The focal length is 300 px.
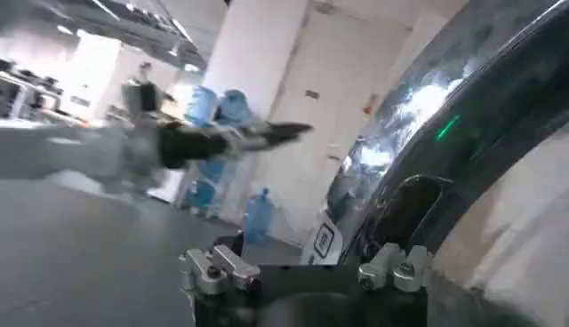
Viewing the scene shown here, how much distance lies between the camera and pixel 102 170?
0.412 metres

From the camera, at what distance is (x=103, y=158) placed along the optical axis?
1.339ft

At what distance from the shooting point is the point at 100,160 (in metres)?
0.408

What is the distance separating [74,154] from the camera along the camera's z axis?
0.406 m

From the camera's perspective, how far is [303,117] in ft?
10.840

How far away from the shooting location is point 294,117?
330.6 cm

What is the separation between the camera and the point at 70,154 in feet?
1.330
